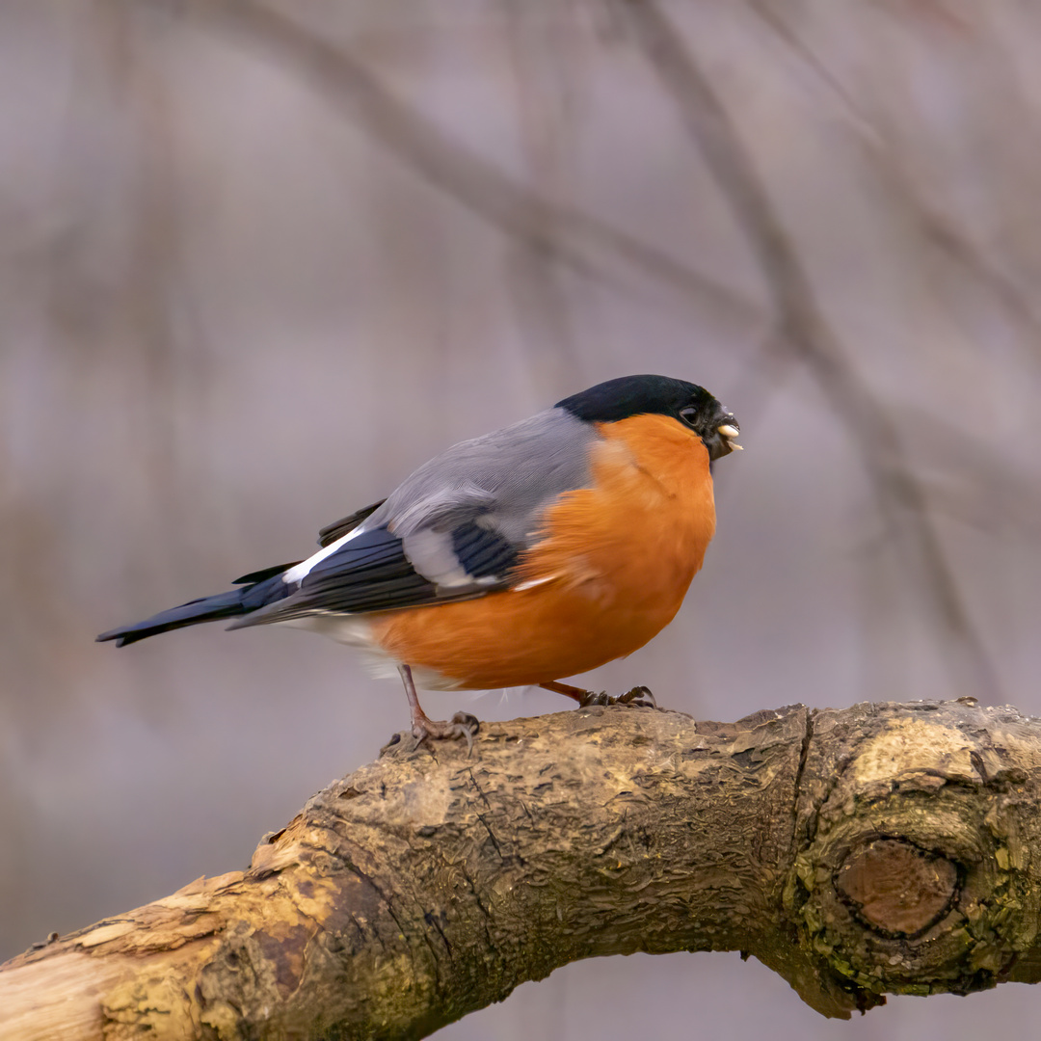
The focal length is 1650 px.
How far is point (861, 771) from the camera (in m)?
0.299
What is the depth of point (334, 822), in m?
0.310
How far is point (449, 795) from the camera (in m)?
0.313
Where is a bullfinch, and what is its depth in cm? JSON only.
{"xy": [509, 547], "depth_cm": 35.0}
